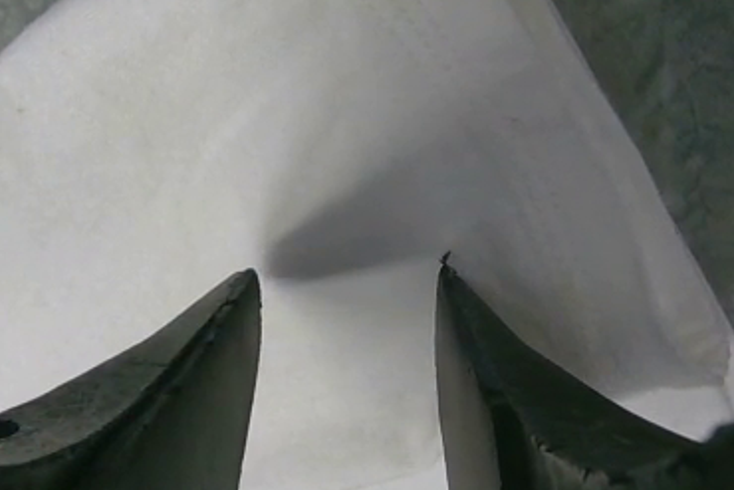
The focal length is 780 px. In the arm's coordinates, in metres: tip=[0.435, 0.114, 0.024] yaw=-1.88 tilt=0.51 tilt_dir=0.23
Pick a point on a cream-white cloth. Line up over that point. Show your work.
Cream-white cloth: at (324, 86)
Spot straight below the gripper: (352, 280)
Offset right in the picture ≈ -0.003 m
Offset up in the picture ≈ 0.041 m
Picture right, in the arm's axes = (cos(yaw), sin(yaw)) = (cos(-1.88), sin(-1.88)) = (-0.304, -0.953)
Picture up, in the arm's axes = (-sin(yaw), cos(yaw)) = (0.953, -0.304)
Move = offset right × picture right + offset up × picture up = -0.003 × (-0.304, -0.953) + 0.041 × (0.953, -0.304) = (0.040, -0.010) m
New position = tip + move = (0.435, 0.114) + (0.040, -0.010) = (0.475, 0.104) m
Length of the move = √(0.040² + (-0.010)²) = 0.041 m
Already lined up (within 0.02 m)? 0.041 ≥ 0.02, so no
